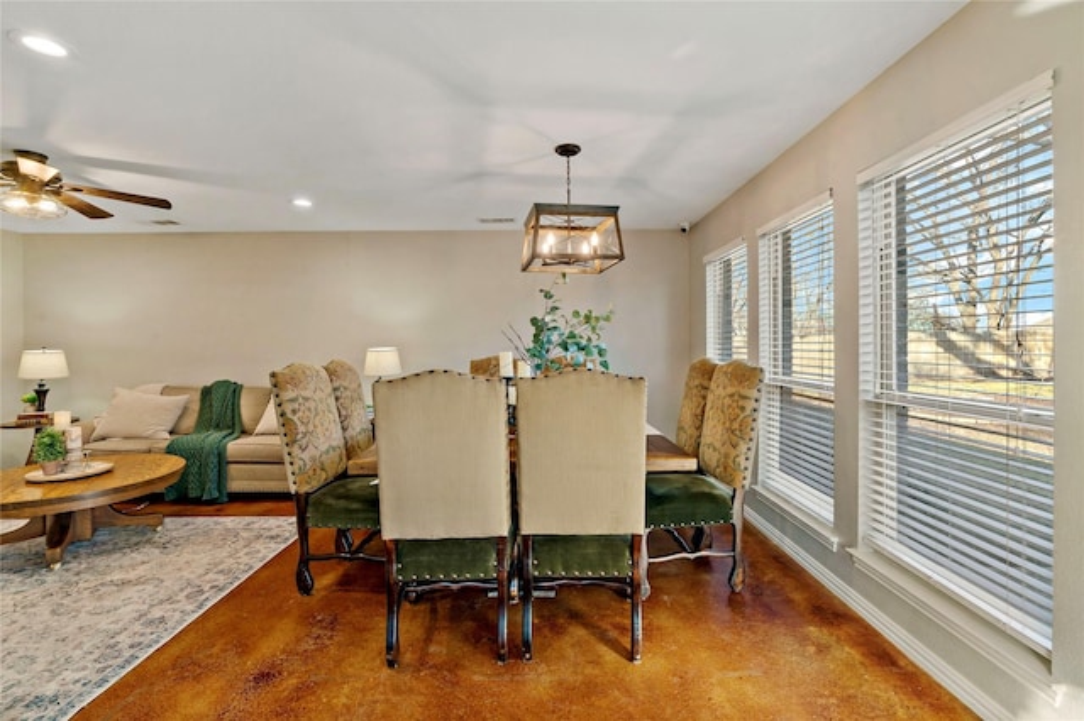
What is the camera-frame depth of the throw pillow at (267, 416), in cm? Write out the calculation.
Opposite edges: (272, 397), (272, 434)
Physical size across the view ≈ 33.4 cm
Size in the image = 434 - 397 = 37 px
Focal length ≈ 520 px
Depth = focal length × physical size / size in the image = 520 × 33.4 / 37 = 469.4 cm
